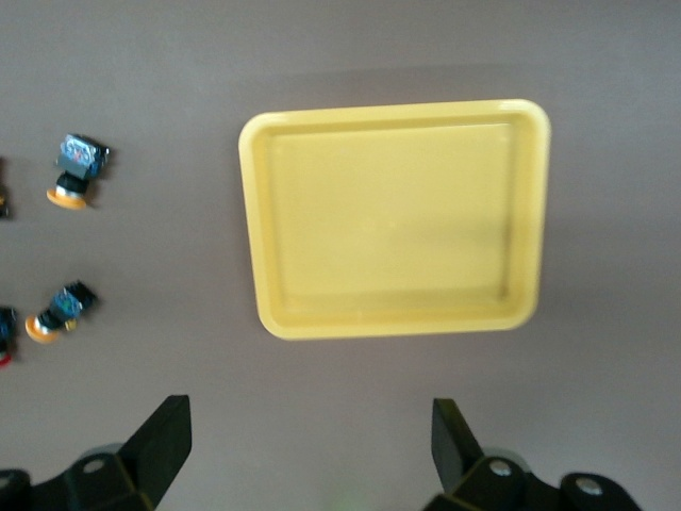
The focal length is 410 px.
The physical width of the yellow tray comes out to 13.3 inches.
The yellow tray lies at roughly 19.4 inches from the camera.
